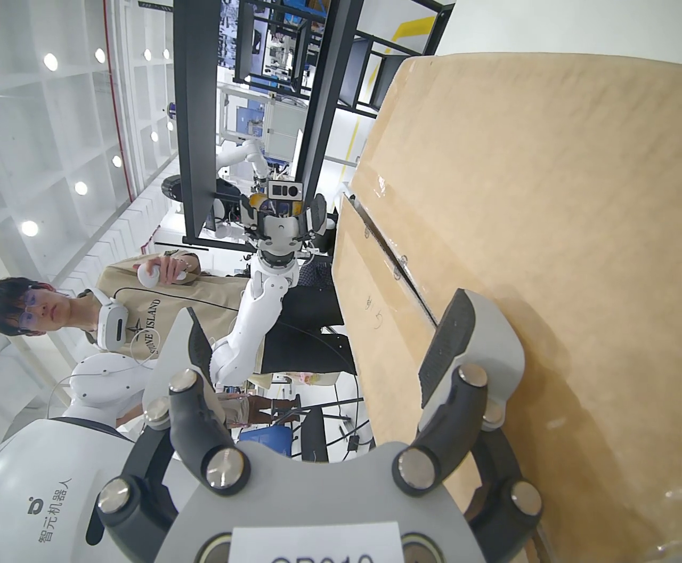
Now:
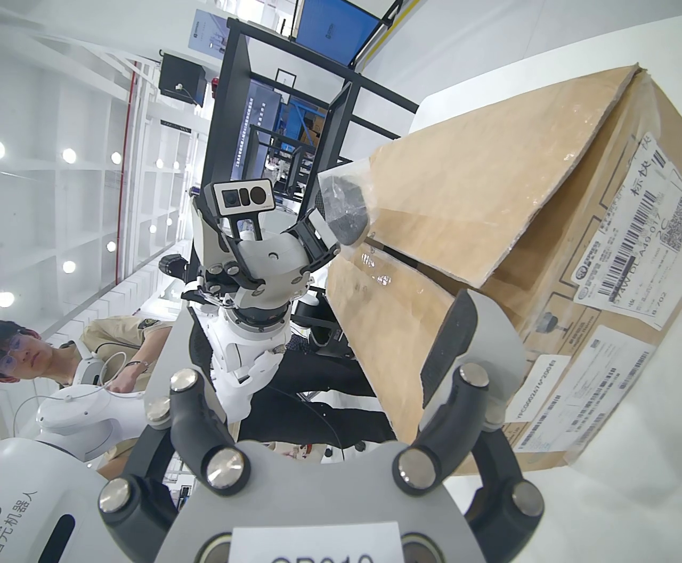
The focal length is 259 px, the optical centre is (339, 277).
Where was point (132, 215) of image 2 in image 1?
[130, 122]
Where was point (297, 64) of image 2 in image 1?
out of view
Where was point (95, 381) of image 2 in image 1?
[119, 326]
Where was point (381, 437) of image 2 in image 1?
hidden
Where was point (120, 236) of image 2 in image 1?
[123, 148]
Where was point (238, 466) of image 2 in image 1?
on the gripper
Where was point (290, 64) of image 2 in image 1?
out of view
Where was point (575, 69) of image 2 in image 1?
out of view
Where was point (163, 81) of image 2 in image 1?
out of view
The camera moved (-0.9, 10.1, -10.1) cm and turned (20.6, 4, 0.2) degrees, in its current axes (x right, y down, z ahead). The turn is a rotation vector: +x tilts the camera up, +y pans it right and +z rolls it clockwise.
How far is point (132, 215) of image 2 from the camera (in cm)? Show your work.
Match in image 1: (130, 122)
Lens distortion: too large to triangulate
Depth ≈ 439.6 cm
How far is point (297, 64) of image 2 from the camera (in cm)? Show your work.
Match in image 1: out of view, so can't triangulate
Depth ≈ 288.4 cm
